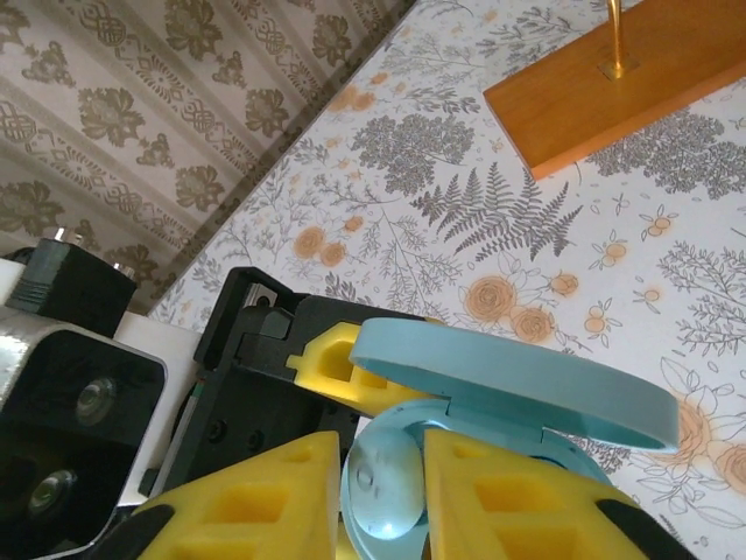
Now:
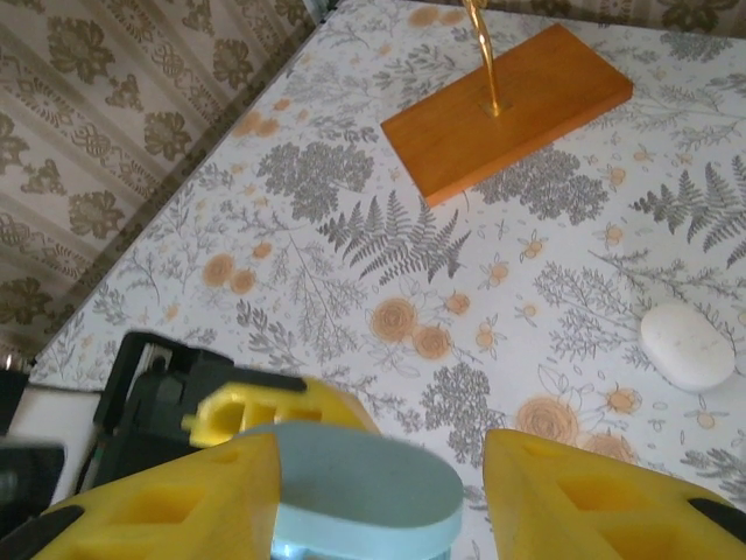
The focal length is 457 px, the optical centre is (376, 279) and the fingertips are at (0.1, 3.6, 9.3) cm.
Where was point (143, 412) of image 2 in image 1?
[246, 348]
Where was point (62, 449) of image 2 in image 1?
[163, 370]
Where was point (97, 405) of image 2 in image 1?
[198, 342]
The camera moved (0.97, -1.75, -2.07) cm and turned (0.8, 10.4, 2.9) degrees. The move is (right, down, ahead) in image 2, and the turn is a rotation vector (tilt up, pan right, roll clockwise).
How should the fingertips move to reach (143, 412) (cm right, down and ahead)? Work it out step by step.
Match in image 1: (246, 348)
Lens distortion: small
Without the rotation = (246, 348) rotated by (-0.8, -10.4, -2.9) degrees = (154, 369)
Parallax in y = 369 - 412 = -43 px
Pixels from centre = 369 - 279 = 90 px
Depth = (focal length * move down - pixels from centre * move ahead) / parallax = (457 * (-1.75) - 90 * (-2.07)) / (-43) = (-799.75 - (-186.3)) / (-43) = -613.45 / (-43) = 14.3 cm
Right of the camera = (x - centre x) * depth / focal length = (143 - 376) * 14.3 / 457 = -7.3 cm
Down from the camera = (y - centre y) * depth / focal length = (412 - 279) * 14.3 / 457 = 4.2 cm
Offset = (right, down, depth) - fingertips = (-7.3, 4.2, 14.3) - (0.1, 3.6, 9.3) = (-7.4, 0.6, 5.0) cm
If I closed now, would that point be between the fingertips? no
